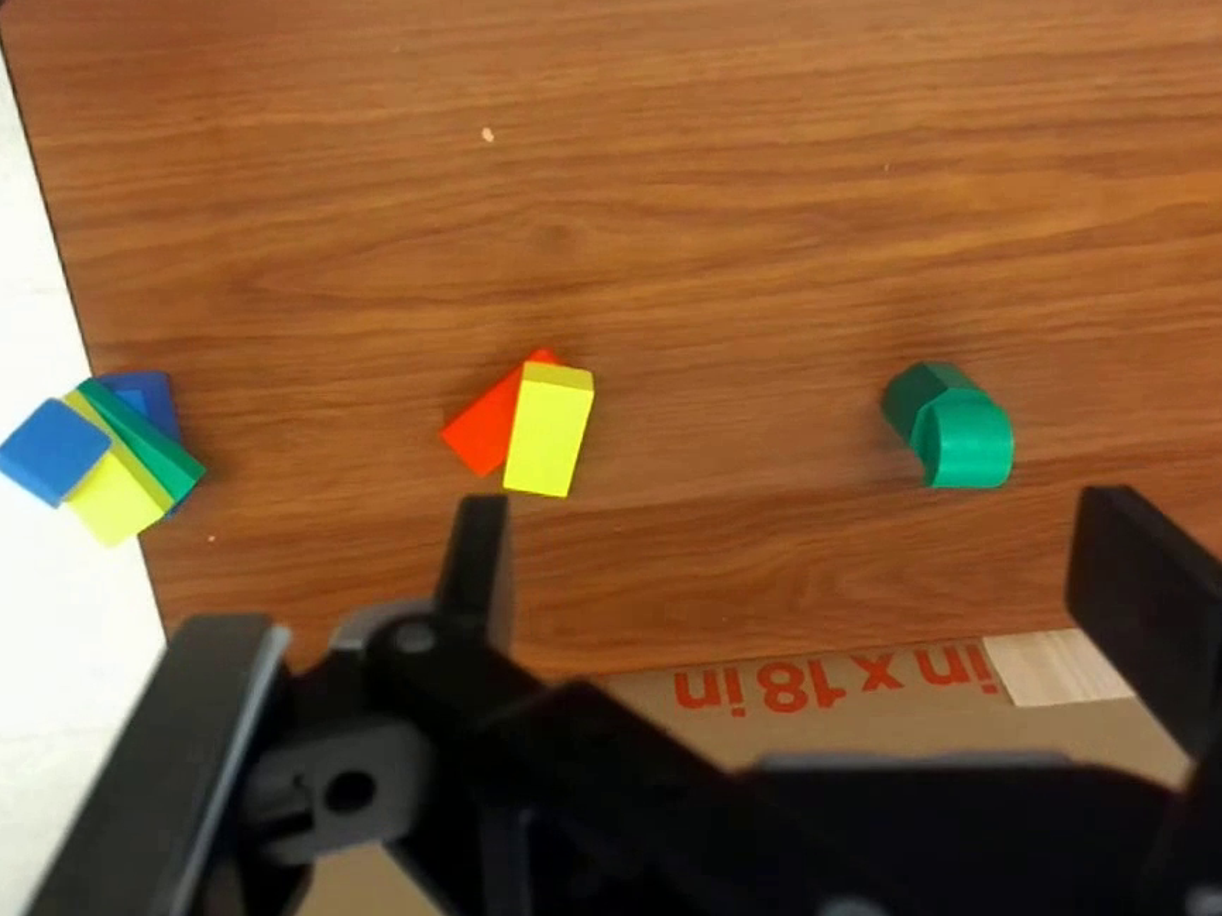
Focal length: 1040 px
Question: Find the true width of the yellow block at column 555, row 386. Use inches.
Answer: Something like 1.2 in.

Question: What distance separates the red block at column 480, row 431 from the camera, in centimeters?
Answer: 46.1 cm from the camera.

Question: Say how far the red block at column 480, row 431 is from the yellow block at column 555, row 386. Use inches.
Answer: Somewhere around 2.1 in.

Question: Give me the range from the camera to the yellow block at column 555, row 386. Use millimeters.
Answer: The depth is 427 mm.

